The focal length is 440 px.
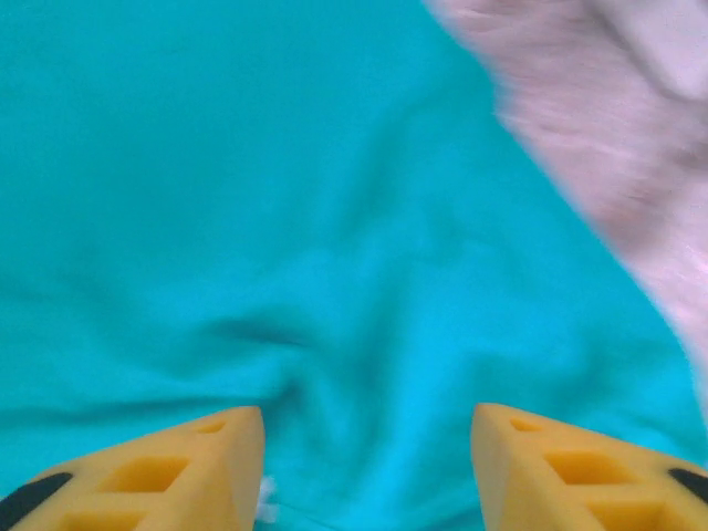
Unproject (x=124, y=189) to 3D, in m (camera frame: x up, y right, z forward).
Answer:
(0.044, -0.134, 0.246)

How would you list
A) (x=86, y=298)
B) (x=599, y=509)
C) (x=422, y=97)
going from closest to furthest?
1. (x=599, y=509)
2. (x=86, y=298)
3. (x=422, y=97)

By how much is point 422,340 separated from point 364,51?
18.5cm

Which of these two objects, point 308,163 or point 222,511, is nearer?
point 222,511

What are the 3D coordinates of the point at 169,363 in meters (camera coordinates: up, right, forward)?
(-0.054, -0.106, 0.241)

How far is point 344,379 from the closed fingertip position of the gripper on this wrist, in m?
0.159

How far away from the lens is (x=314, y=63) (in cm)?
27.0

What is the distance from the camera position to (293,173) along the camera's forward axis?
25.9 centimetres

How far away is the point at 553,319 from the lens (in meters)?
0.267

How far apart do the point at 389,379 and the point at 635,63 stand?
27.8 cm

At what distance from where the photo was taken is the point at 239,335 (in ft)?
0.810

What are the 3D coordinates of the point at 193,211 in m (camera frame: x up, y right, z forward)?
(0.031, -0.096, 0.249)

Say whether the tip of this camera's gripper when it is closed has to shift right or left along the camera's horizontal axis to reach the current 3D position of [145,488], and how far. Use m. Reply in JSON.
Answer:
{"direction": "left", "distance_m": 0.037}

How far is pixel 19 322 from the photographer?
232 mm

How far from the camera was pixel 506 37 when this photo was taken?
294 mm

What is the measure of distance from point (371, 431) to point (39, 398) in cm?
18.2

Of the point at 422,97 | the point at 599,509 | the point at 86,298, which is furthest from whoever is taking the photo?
the point at 422,97

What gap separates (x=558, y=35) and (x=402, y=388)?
0.262m

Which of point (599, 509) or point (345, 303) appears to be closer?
point (599, 509)

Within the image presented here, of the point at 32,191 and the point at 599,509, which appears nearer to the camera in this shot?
the point at 599,509

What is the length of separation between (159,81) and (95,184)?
0.236 feet

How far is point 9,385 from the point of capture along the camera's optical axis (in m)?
0.231

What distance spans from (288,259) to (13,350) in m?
0.155

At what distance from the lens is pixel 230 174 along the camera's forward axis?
254mm

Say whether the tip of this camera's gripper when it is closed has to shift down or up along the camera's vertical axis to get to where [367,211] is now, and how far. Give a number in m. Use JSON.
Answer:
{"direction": "up", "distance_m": 0.068}

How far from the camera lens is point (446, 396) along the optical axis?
25.2cm

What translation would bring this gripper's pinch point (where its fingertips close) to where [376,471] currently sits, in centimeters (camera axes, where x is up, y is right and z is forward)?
(-8.1, 0.8, 15.1)
